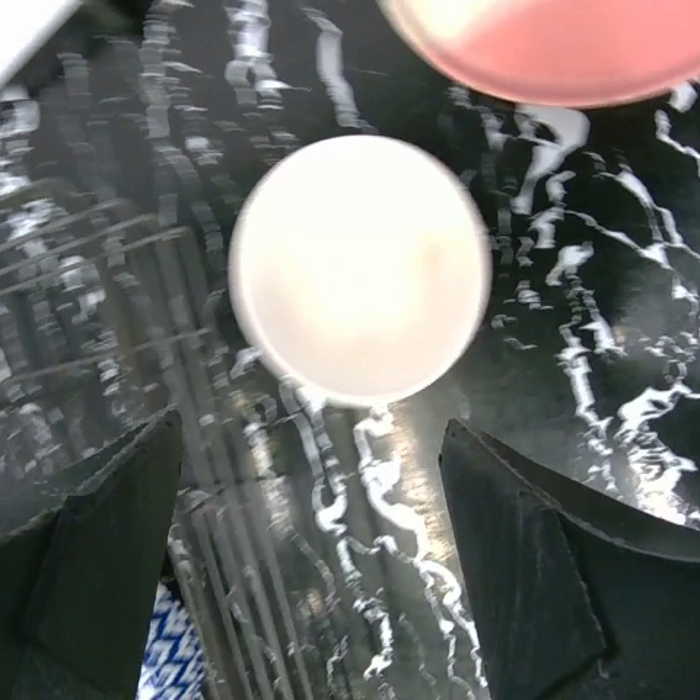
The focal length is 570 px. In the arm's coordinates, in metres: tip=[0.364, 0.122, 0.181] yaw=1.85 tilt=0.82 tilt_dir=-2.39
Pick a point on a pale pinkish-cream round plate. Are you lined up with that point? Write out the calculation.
Pale pinkish-cream round plate: at (570, 43)
Spot straight below the gripper: (420, 363)
Gap right in the image ≈ 0.051 m
Gap up in the image ≈ 0.136 m
Image right, in the arm's axes = (cos(yaw), sin(yaw)) = (cos(1.85), sin(1.85)) = (-0.276, 0.961)
Image up, in the arm's axes = (-sin(yaw), cos(yaw)) = (-0.961, -0.276)
Move = gap right × image right + gap up × image up = 0.051 × (-0.276, 0.961) + 0.136 × (-0.961, -0.276) = (-0.145, 0.011) m
Goal = tip + move = (0.364, 0.122) + (-0.145, 0.011) = (0.219, 0.133) m
Distance to move = √((-0.145)² + 0.011²) = 0.145 m
Lined up (within 0.02 m)? 0.145 ≥ 0.02, so no
